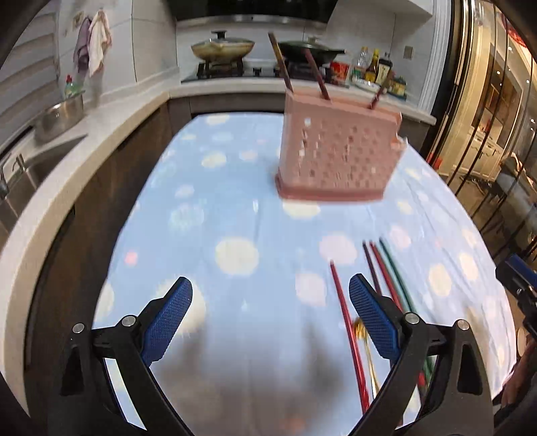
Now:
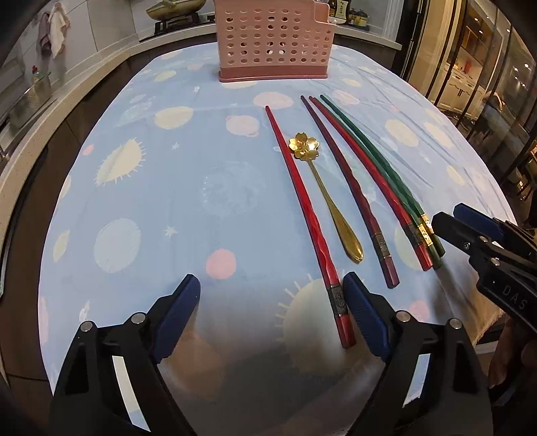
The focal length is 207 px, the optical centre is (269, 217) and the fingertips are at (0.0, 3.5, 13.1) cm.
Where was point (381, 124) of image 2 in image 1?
[425, 275]
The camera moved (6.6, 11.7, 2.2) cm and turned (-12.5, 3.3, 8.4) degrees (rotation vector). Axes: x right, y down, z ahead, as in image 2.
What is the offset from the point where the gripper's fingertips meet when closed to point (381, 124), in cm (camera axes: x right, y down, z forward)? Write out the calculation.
Same point in image 1: (425, 275)
Lens distortion: too large to triangulate
Depth ~ 21.4 cm
Right of the camera ~ 14.1 cm
Down from the camera ~ -11.7 cm
From the fingertips = (right, down, depth) - fingertips = (14.1, -11.7, 21.4) - (0.0, 3.5, 13.1) = (14.1, -15.2, 8.3) cm
If I closed now, would that point be between the fingertips? no
